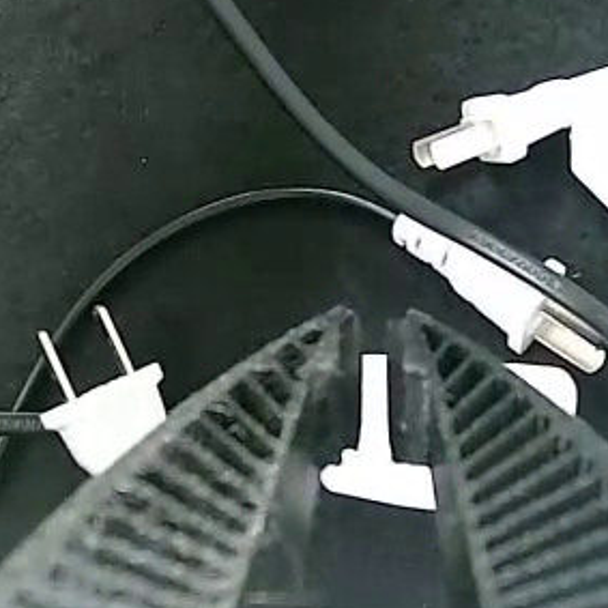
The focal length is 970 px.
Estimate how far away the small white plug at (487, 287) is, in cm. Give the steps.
Physical span ≈ 4.7 cm
Edge pixels: (412, 219), (578, 368)
Apparent span = √((578 - 412)² + (368 - 219)²) = 223 px
Distance from the camera = focal length · physical span / apparent span = 970 · 4.7 / 223 = 20.4 cm
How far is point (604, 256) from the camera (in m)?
0.216
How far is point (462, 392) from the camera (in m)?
0.119
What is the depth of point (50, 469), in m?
0.209
